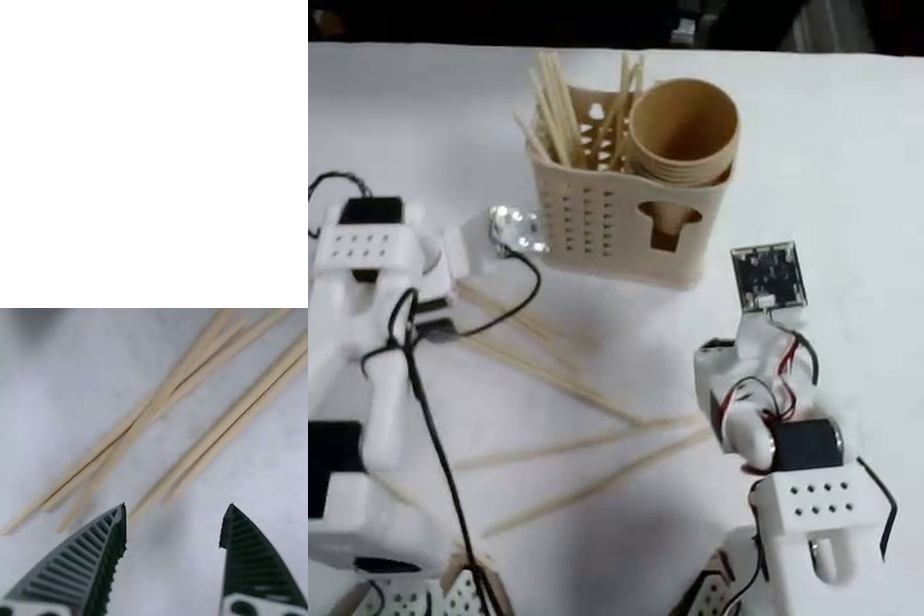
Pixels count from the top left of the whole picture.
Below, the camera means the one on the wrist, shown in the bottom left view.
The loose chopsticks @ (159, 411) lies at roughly 15.5 centimeters from the camera.
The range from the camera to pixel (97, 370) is 15.4 centimeters.
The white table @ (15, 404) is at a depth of 16.9 centimeters.
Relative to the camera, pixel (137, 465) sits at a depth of 16.8 centimeters.
